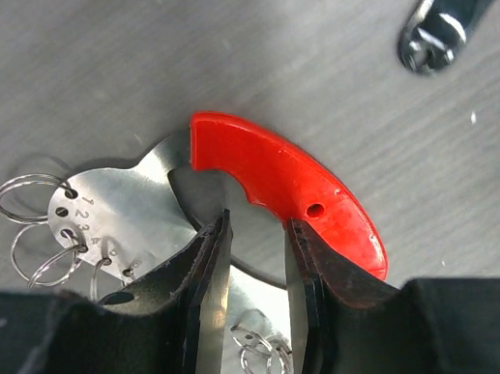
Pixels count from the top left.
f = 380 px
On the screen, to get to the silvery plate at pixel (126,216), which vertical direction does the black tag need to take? Down.
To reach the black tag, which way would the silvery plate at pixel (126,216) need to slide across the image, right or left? Right.
